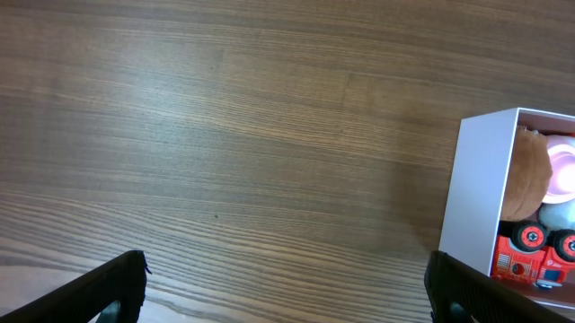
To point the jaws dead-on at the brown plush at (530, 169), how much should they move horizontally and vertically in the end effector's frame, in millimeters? right 246 mm, down 63 mm
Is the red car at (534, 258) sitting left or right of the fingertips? right
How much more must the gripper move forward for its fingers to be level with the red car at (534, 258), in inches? about 6.7 in
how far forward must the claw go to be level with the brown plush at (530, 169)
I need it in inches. about 7.4 in
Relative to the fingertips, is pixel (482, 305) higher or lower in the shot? lower
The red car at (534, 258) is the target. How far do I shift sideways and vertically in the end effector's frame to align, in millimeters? right 273 mm, down 165 mm
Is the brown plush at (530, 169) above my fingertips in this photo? yes
